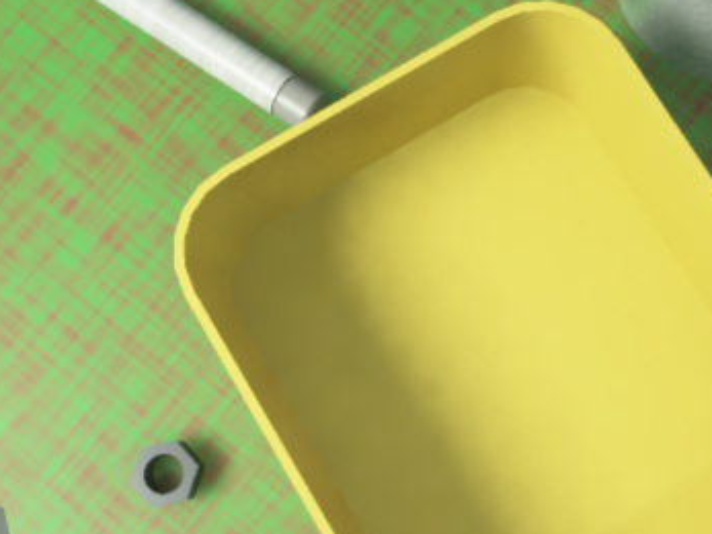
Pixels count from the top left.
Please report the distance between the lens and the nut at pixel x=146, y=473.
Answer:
25.4 centimeters
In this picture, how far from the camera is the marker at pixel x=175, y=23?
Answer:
27.1 centimeters
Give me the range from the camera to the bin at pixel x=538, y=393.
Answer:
25.0 centimeters
